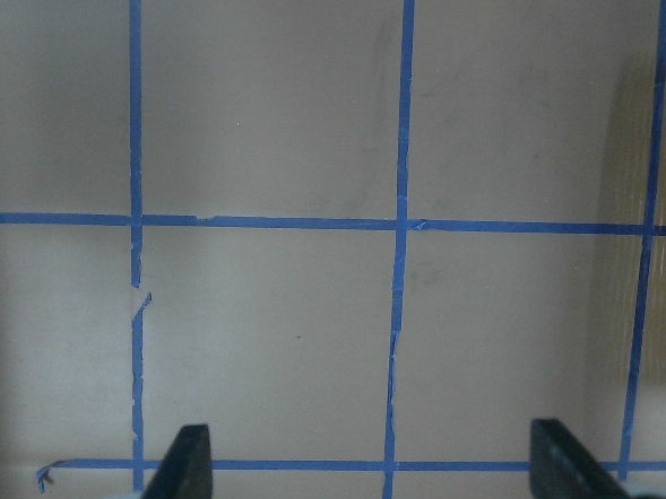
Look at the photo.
Determine whether the spot at pixel x=581, y=248 is positioned at a distance of less than 81 cm from the camera.
(A) Yes
(B) No
A
From the camera, how far is the spot at pixel x=69, y=343?
(A) 22.2 cm
(B) 48.8 cm
B
Tell me the distance between the camera and the spot at pixel x=441, y=96.
(A) 47.6 cm
(B) 19.8 cm
(C) 30.7 cm
A
